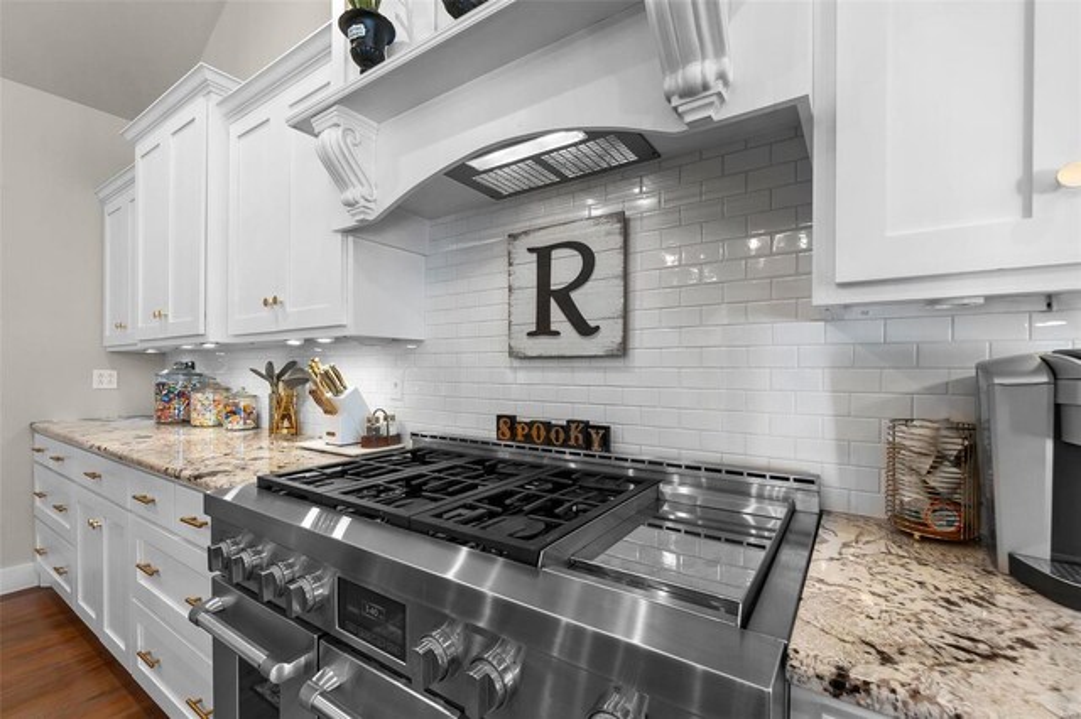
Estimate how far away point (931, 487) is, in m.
0.91
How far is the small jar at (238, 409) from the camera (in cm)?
257.2
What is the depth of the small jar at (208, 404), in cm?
273.8
